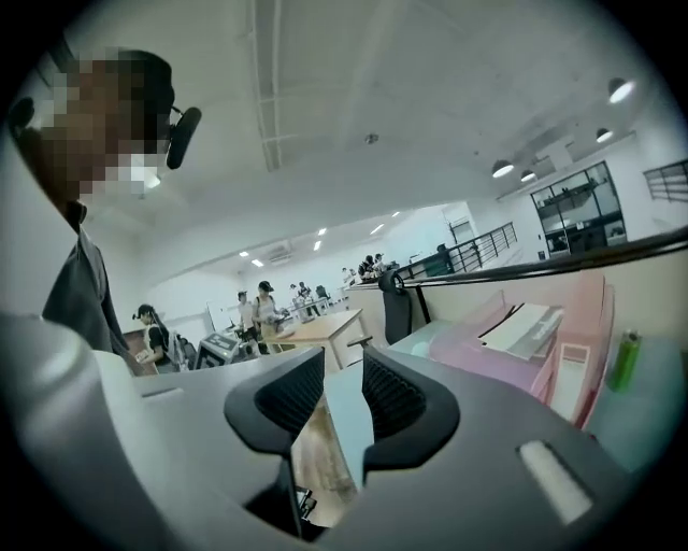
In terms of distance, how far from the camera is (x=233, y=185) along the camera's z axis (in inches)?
88.38

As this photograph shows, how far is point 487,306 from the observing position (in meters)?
0.363

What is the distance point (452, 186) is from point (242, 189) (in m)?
4.632

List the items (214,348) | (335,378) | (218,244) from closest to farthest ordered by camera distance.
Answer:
(214,348), (335,378), (218,244)

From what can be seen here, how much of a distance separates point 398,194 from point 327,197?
4.754 ft

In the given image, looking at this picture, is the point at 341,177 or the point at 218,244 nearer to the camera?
the point at 218,244

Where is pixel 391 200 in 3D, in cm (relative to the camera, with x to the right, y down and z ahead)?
(91.1, -134.8, 300.5)

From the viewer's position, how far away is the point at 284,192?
2.475m

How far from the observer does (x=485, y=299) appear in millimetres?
630

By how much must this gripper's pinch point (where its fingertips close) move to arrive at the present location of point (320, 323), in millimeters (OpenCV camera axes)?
(-316, 656, 1935)

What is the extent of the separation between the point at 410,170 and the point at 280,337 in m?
3.861

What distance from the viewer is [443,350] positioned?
317mm

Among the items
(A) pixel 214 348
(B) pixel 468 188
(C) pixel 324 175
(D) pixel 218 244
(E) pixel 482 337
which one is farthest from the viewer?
(B) pixel 468 188

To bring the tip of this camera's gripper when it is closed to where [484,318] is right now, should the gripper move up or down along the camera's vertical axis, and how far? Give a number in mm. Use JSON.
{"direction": "down", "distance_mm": 79}

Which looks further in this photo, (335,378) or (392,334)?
(392,334)

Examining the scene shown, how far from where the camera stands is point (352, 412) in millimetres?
464

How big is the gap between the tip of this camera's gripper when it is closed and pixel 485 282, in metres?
0.829

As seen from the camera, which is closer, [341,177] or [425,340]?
[425,340]

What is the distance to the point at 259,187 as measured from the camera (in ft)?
7.767

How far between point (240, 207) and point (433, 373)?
3.051 m

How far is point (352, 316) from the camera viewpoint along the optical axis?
1.873m

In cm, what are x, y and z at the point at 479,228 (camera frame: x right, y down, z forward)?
(424.3, -127.3, 419.8)

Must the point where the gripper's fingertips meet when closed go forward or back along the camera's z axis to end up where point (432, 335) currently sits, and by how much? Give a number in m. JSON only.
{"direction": "forward", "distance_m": 0.699}

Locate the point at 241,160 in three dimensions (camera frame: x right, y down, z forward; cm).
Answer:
(-158.6, -164.5, 195.1)

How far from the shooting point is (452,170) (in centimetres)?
333.3

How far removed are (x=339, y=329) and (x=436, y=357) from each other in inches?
54.75

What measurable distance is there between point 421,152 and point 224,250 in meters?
4.407
